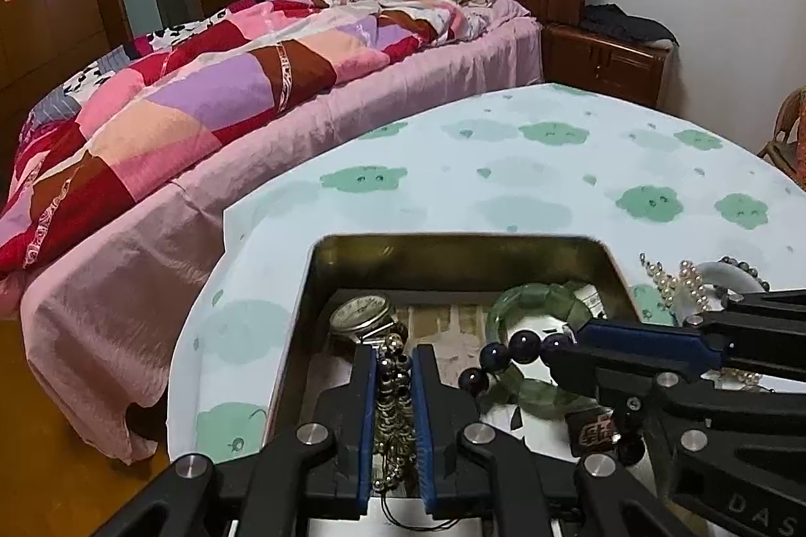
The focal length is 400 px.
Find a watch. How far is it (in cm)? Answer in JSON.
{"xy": [362, 320], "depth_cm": 18.5}
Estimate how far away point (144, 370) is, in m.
0.663
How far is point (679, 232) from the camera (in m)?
0.244
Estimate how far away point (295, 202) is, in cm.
29.5
